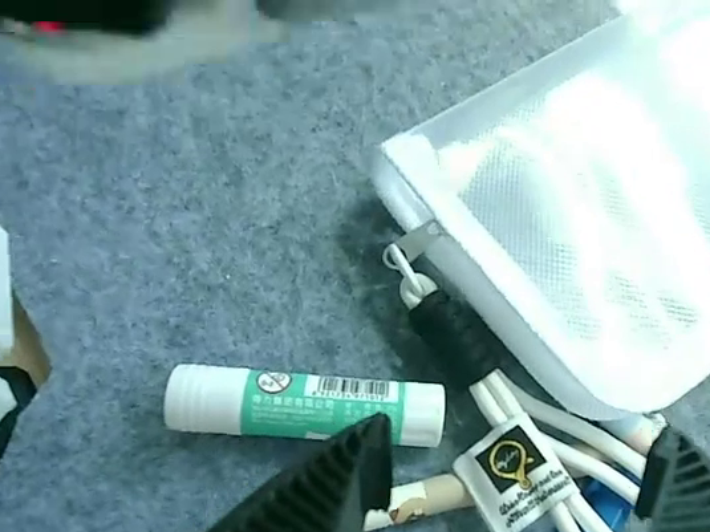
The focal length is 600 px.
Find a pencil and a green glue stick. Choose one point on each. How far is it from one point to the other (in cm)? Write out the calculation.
Pencil: at (418, 502), depth ≈ 17.6 cm
Green glue stick: at (307, 401), depth ≈ 17.3 cm
Offset across the image ≈ 4.4 cm
Depth offset = 17.6 − 17.3 = 0.3 cm
Straight-line distance = √(offset across the image² + depth offset²) = √(4.4² + 0.3²) = 4.4 cm
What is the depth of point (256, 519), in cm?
9.1
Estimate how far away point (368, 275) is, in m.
0.209
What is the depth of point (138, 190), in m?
0.209
